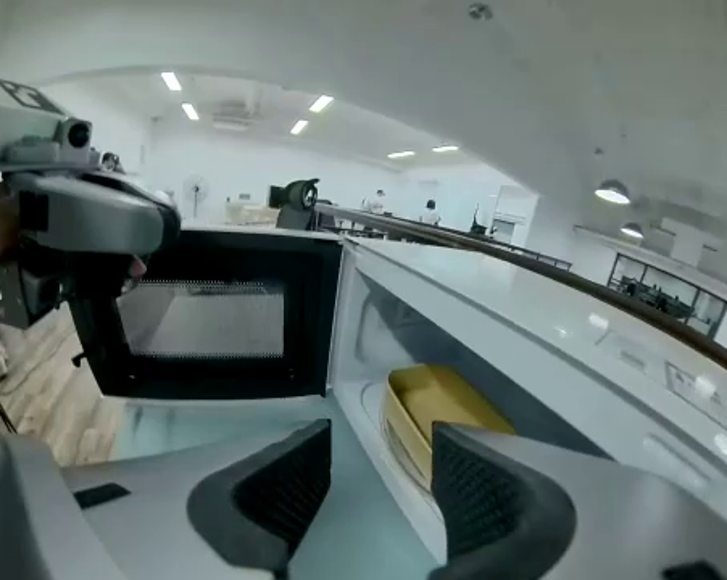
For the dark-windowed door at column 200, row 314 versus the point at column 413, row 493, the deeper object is the dark-windowed door at column 200, row 314.
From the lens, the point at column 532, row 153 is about 2.9 m away.
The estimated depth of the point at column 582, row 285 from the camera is 0.5 m.
